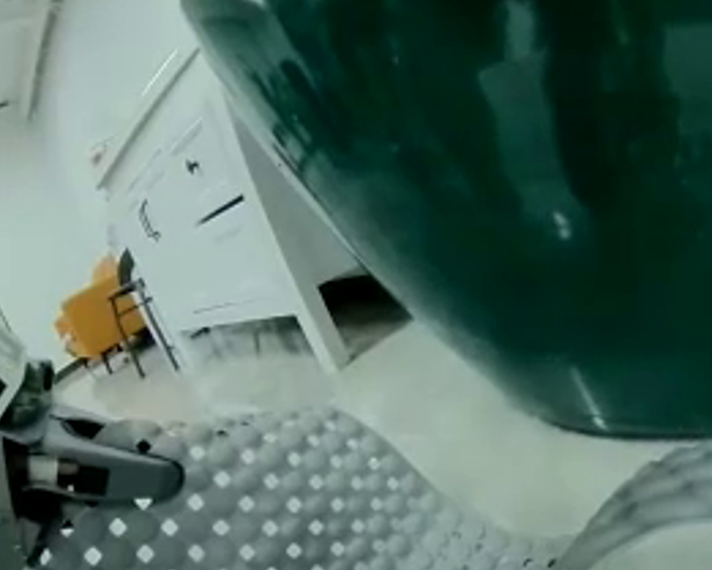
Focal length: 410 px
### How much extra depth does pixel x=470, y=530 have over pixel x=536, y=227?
about 55 millimetres

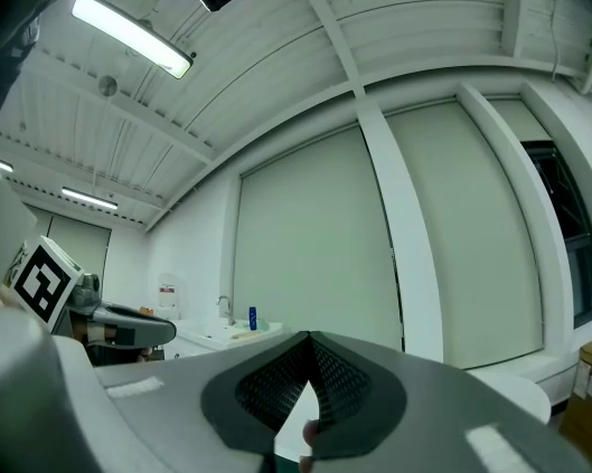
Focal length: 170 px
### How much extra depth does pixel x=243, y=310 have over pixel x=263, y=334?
about 555 millimetres

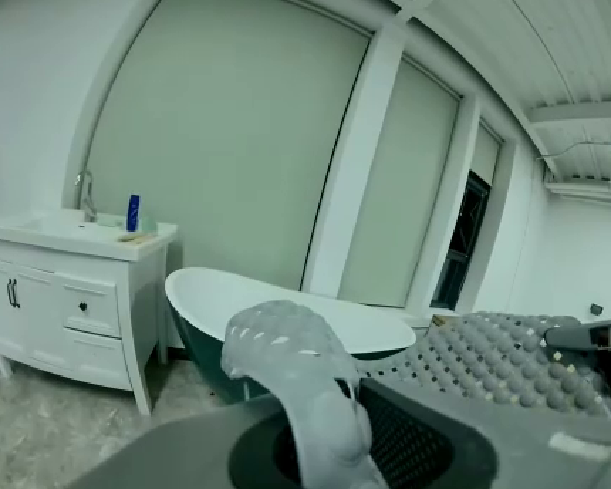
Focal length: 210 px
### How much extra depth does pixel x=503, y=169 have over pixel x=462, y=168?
about 205 millimetres

